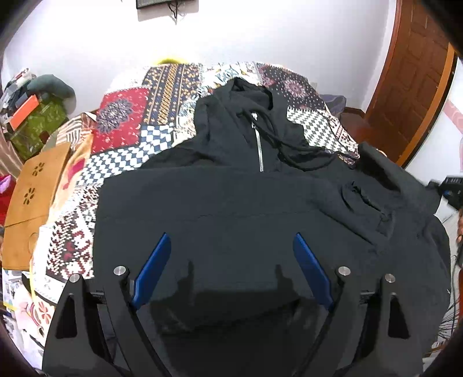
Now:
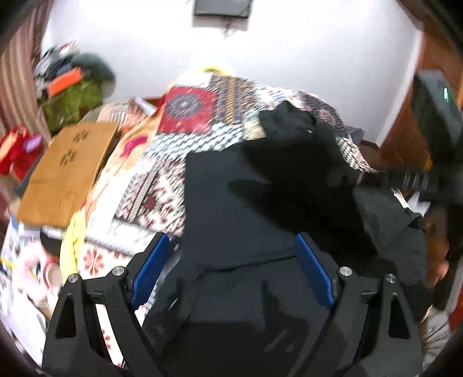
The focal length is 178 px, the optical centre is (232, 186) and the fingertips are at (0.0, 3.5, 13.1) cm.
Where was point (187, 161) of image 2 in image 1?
[100, 192]
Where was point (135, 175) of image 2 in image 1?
[57, 219]
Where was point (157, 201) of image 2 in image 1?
[77, 247]
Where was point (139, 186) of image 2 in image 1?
[59, 233]
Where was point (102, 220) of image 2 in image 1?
[39, 274]
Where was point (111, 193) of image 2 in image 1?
[41, 246]
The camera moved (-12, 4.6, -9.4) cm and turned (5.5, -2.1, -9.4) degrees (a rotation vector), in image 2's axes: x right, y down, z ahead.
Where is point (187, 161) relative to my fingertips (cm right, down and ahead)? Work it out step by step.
In image 1: (100, 192)
Lens distortion: too large to triangulate
Depth by eye ≈ 33.4 cm
Right of the camera = (x - centre x) · depth / focal length = (187 - 232) · 33.4 / 178 = -8.4 cm
Down from the camera = (y - centre y) · depth / focal length = (161 - 186) · 33.4 / 178 = -4.7 cm
From the fingertips = (right, down, depth) - fingertips = (-8.4, -4.7, 33.4) - (0.0, 3.5, 13.1) = (-8.4, -8.2, 20.3) cm
Would closing now pinch that exact spot? no
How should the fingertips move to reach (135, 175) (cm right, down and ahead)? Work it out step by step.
In image 1: (57, 219)
Lens distortion: too large to triangulate
Depth by eye ≈ 28.0 cm
Right of the camera ≈ -17.1 cm
Down from the camera ≈ -2.0 cm
From the fingertips = (right, down, depth) - fingertips = (-17.1, -2.0, 28.0) - (0.0, 3.5, 13.1) = (-17.1, -5.5, 14.9) cm
Would closing now pinch that exact spot? no
